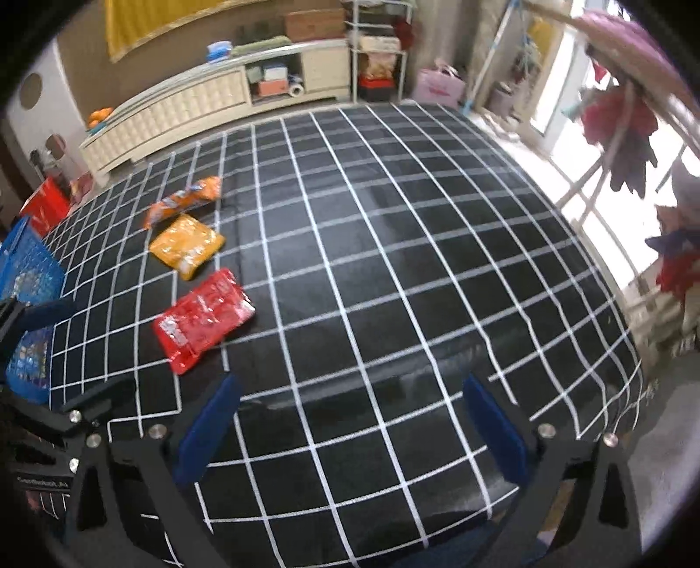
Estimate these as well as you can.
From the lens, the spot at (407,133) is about 34.8 centimetres away.
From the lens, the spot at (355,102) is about 130.2 centimetres away.
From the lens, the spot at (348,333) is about 20.4 centimetres away.
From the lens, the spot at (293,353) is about 19.7 centimetres away.
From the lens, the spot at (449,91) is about 116.4 centimetres away.
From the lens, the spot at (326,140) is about 33.5 centimetres away.
